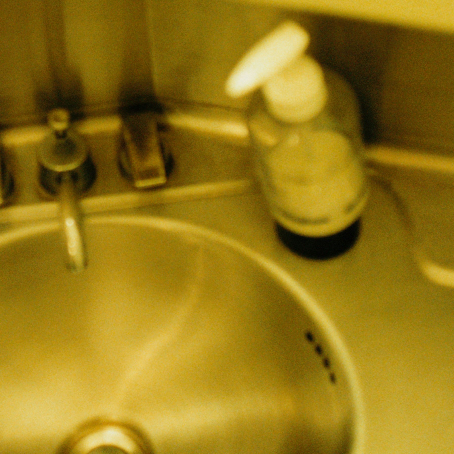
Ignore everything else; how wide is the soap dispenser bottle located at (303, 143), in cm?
6.9 centimeters
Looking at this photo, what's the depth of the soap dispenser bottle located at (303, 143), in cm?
70.1 centimeters
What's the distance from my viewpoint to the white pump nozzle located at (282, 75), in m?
0.632 meters
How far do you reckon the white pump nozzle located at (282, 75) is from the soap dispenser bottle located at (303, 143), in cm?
8.3 centimeters
